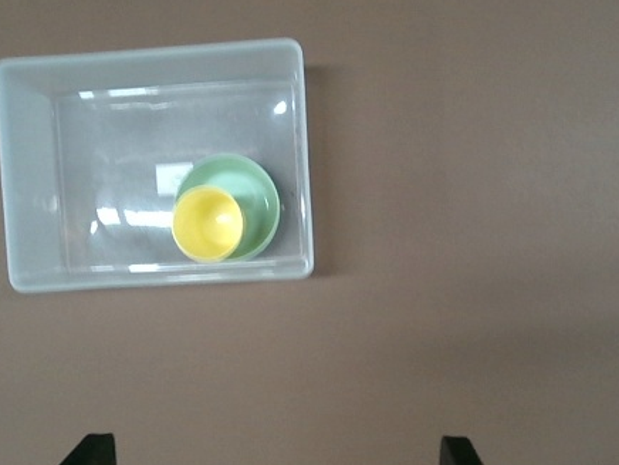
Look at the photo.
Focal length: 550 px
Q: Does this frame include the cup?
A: Yes
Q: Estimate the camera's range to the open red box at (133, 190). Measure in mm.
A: Not in the image
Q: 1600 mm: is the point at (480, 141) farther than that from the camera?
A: No
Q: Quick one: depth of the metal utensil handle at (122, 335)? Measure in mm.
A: Metal utensil handle not found
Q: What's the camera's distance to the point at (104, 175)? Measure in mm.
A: 669 mm
